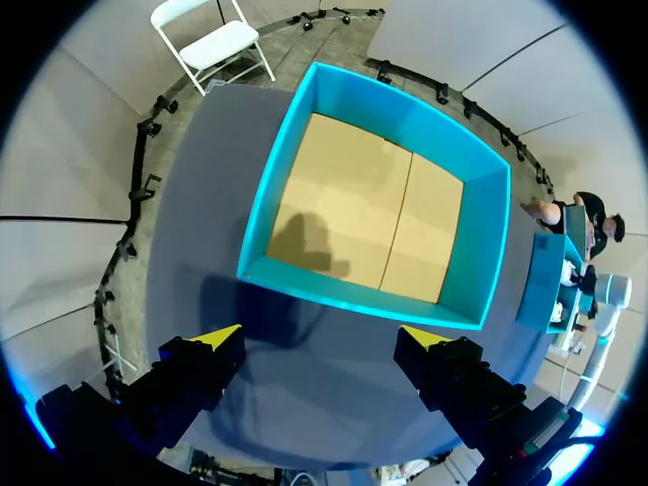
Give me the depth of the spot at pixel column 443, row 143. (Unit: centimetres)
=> ~29.4 cm
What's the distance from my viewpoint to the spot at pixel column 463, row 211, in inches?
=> ~15.0 in
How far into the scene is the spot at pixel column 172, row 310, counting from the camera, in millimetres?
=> ~340 mm
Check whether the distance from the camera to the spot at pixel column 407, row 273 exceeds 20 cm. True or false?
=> true
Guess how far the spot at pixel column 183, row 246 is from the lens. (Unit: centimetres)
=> ~33.7 cm
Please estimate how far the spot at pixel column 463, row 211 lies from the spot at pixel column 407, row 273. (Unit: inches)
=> ~7.5 in
